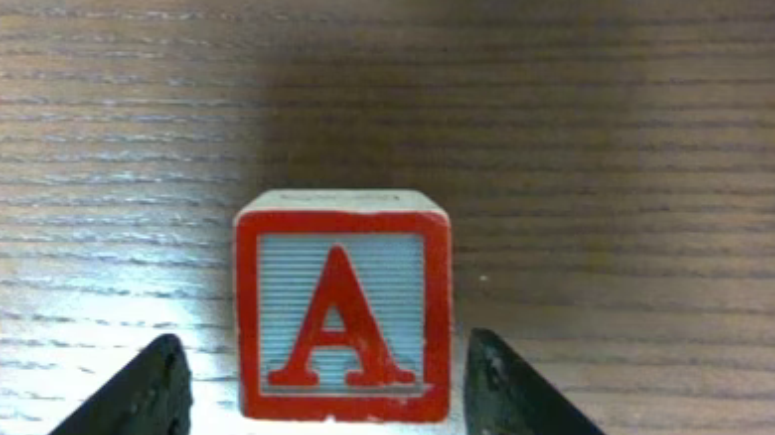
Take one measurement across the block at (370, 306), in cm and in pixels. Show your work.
Actual span ≈ 2.9 cm
Endpoints: (237, 306), (450, 306)
Apparent span = 450 - 237 = 213 px
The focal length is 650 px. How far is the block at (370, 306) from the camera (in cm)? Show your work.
Depth = focal length × actual span / apparent span = 650 × 2.9 / 213 = 8.8 cm
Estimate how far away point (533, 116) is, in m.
0.12
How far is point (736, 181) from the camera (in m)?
0.12
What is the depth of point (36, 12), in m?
0.12
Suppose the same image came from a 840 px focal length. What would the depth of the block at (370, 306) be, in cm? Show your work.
Depth = focal length × actual span / apparent span = 840 × 2.9 / 213 = 11.4 cm
